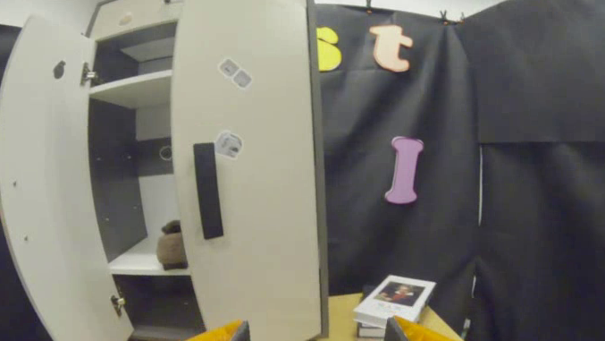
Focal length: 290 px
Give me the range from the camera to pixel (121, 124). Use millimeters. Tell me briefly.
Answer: 652mm from the camera.
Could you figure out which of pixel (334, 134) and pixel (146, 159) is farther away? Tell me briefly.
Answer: I'd go with pixel (334, 134).
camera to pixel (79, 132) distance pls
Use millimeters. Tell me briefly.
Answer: Its depth is about 454mm.
